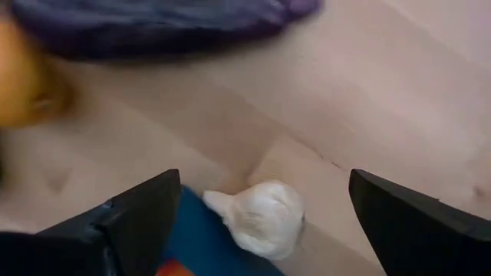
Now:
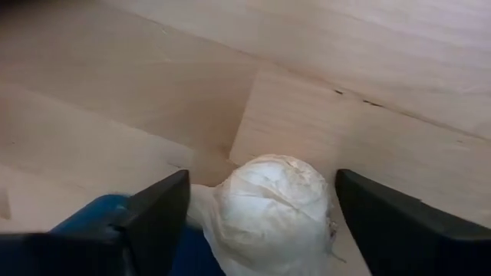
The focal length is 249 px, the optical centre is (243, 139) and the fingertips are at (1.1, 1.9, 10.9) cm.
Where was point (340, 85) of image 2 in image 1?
[322, 153]
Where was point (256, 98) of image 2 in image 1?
[275, 149]
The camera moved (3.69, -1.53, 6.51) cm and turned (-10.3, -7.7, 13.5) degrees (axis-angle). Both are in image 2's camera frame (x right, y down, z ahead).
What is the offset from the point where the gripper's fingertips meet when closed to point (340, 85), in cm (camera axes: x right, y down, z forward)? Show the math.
Match in image 1: (322, 153)
Lens distortion: small
Without the rotation = (322, 153) rotated by (10.3, 7.7, -13.5) degrees = (358, 84)
Parallax in x = 358 - 340 = 18 px
Pixels from centre = 358 - 243 = 115 px
Depth = (focal length · move right - pixels from centre · move ahead) / parallax = (249 · 3.69 - 115 · 6.51) / 18 = (918.81 - 748.65) / 18 = 170.16 / 18 = 9.5 cm
Right of the camera = (x - centre x) · depth / focal length = (340 - 243) · 9.5 / 249 = 3.7 cm
Down from the camera = (y - centre y) · depth / focal length = (85 - 139) · 9.5 / 249 = -2.1 cm
From the fingertips = (right, down, depth) - fingertips = (3.7, -2.1, 9.5) - (1.1, 1.9, 10.9) = (2.6, -4.0, -1.4) cm
Between the fingers? no
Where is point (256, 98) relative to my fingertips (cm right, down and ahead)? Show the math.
Match in image 1: (275, 149)
Lens distortion: small
Without the rotation = (275, 149) rotated by (10.3, 7.7, -13.5) degrees = (306, 92)
Parallax in x = 306 - 256 = 50 px
Pixels from centre = 306 - 243 = 63 px
Depth = (focal length · move right - pixels from centre · move ahead) / parallax = (249 · 3.69 - 63 · 6.51) / 50 = (918.81 - 410.13) / 50 = 508.68 / 50 = 10.2 cm
Right of the camera = (x - centre x) · depth / focal length = (256 - 243) · 10.2 / 249 = 0.5 cm
Down from the camera = (y - centre y) · depth / focal length = (98 - 139) · 10.2 / 249 = -1.7 cm
From the fingertips = (right, down, depth) - fingertips = (0.5, -1.7, 10.2) - (1.1, 1.9, 10.9) = (-0.6, -3.6, -0.7) cm
Between the fingers? no
